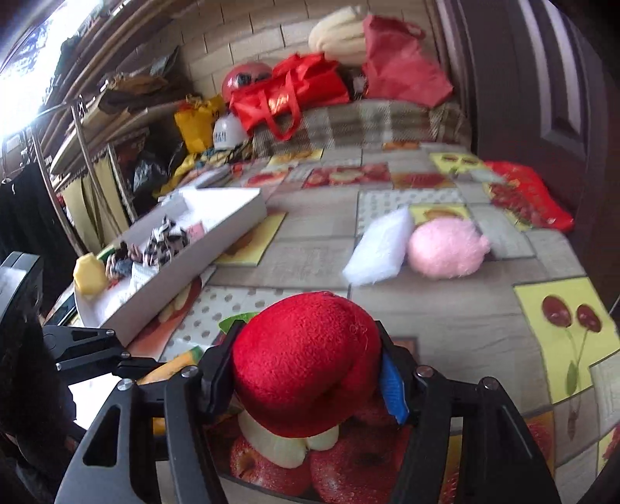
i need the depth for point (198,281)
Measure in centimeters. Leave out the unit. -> 26.2
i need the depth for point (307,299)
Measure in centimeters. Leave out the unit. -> 9.5
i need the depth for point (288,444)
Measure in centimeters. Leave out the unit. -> 11.3
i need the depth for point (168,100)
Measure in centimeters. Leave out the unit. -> 76.1
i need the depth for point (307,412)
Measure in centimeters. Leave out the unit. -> 7.6
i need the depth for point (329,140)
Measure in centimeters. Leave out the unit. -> 70.4
